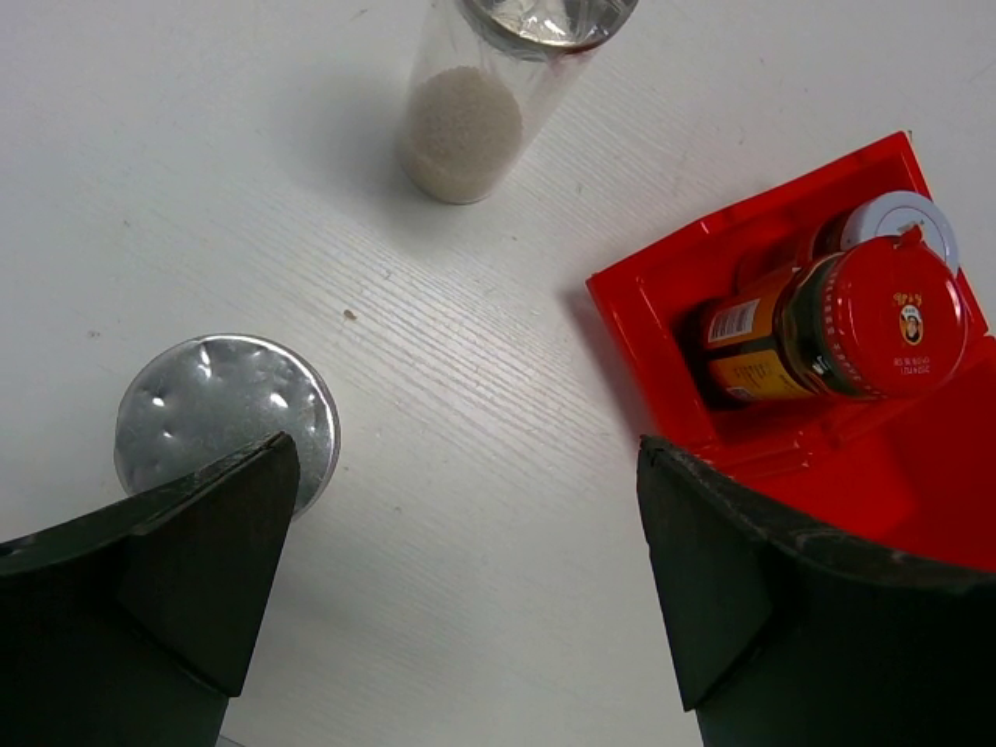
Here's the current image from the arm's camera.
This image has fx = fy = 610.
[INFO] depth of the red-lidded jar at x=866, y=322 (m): 0.231
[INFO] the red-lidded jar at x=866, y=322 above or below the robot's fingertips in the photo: above
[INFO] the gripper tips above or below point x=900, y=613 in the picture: above
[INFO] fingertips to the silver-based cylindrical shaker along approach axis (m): 0.131
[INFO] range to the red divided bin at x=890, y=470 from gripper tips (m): 0.363
